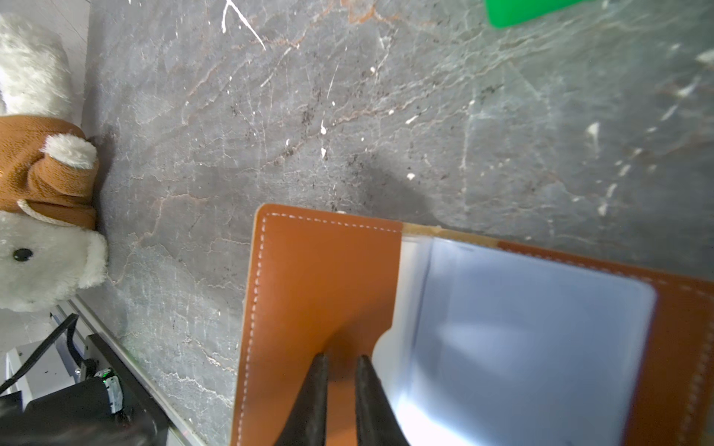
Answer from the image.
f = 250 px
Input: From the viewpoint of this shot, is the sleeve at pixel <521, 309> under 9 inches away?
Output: Yes
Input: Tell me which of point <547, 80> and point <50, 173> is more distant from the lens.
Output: Point <50, 173>
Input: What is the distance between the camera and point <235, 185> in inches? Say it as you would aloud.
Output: Seven inches
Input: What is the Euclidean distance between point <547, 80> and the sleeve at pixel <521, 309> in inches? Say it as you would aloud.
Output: Three inches
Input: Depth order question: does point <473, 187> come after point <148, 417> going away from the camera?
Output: No
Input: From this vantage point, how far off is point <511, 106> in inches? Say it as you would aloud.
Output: Four inches
